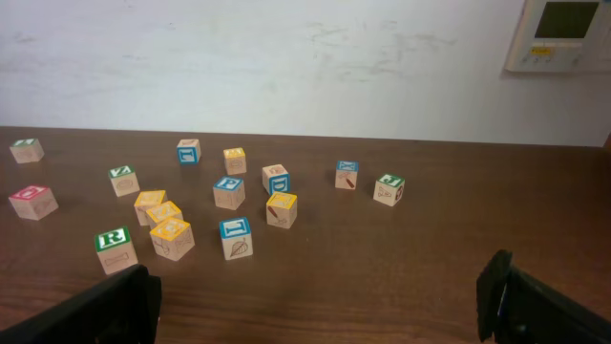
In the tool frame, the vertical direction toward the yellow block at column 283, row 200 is down.
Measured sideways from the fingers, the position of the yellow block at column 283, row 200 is 0.026 m to the left.
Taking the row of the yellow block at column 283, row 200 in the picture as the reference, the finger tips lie below it.
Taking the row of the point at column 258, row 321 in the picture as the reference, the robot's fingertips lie above it.
